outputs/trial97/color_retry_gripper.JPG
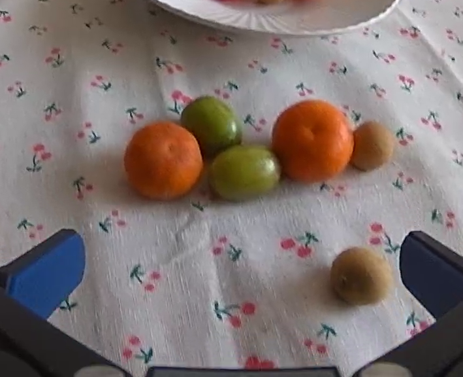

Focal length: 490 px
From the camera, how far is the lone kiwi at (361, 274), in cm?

About 20.3 cm.

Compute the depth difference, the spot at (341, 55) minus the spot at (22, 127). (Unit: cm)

About 6.5 cm.

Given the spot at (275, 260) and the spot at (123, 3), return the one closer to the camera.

The spot at (275, 260).

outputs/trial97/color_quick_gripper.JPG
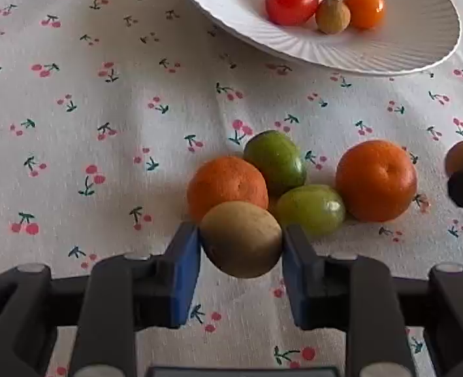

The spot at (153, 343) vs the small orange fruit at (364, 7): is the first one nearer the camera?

Yes.

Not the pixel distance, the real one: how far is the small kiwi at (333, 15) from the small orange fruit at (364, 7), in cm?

About 2.9 cm.

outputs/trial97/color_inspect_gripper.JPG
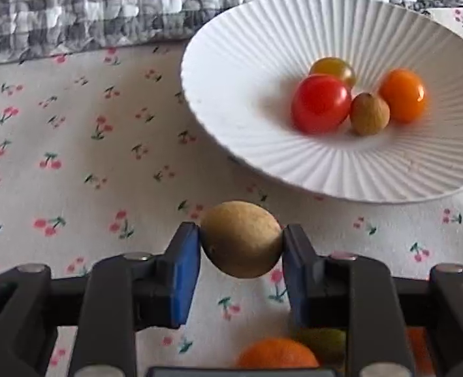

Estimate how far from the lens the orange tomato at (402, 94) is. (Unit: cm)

About 29.4 cm.

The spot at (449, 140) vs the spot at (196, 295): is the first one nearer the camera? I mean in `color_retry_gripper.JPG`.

No.

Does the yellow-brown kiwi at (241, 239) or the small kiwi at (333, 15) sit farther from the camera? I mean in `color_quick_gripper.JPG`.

The small kiwi.

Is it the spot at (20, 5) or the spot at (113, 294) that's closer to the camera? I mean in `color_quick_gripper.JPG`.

The spot at (113, 294).

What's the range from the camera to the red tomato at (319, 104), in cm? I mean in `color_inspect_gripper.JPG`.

About 28.9 cm.

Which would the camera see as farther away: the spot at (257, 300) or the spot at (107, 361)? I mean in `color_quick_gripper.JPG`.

The spot at (257, 300).

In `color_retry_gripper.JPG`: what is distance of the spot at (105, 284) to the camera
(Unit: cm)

About 20.7 cm.

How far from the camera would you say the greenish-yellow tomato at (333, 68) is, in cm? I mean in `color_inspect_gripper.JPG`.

About 31.5 cm.

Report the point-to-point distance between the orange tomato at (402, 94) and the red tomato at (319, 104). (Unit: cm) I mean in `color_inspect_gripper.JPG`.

About 5.7 cm.

